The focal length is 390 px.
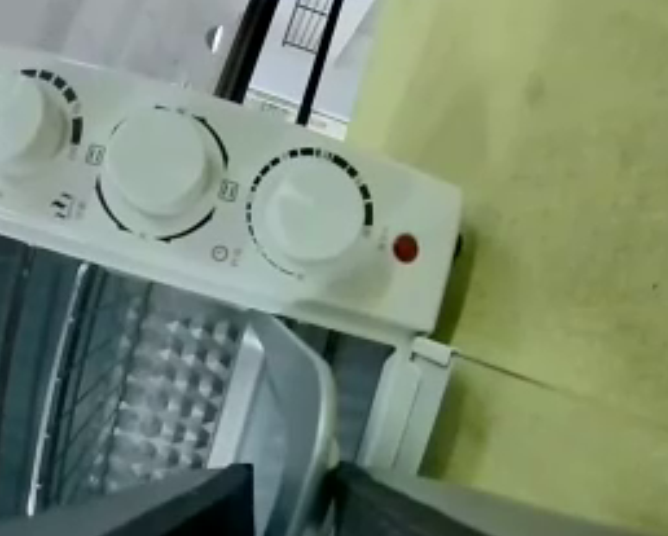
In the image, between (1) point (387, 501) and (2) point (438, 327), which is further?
(2) point (438, 327)

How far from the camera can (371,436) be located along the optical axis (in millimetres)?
178

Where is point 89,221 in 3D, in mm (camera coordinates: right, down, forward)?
(-94, -19, 134)

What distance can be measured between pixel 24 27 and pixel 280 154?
4.50 m

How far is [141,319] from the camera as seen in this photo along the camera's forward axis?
0.37 metres

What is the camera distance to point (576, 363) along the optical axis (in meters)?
0.13

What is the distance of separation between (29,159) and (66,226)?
3.0 centimetres

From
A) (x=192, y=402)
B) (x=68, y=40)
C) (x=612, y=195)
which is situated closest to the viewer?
(x=612, y=195)

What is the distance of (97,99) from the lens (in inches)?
5.28

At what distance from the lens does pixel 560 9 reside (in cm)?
17.6

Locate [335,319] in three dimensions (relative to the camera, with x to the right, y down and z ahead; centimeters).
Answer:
(0.1, 2.2, 16.8)

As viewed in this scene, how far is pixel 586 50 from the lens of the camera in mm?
155

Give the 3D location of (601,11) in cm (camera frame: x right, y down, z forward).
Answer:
(12.6, -11.7, 14.7)

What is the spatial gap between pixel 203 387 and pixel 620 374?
374 mm

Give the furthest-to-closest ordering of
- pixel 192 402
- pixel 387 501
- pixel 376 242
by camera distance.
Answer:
pixel 192 402 > pixel 376 242 > pixel 387 501

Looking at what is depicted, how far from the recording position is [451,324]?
204 millimetres

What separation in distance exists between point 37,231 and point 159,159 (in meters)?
0.06

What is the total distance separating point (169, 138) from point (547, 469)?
177 mm

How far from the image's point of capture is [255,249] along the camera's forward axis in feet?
0.50

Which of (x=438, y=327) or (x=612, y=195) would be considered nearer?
(x=612, y=195)

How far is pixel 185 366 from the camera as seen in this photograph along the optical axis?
0.38 m

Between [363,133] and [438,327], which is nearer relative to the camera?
[438,327]
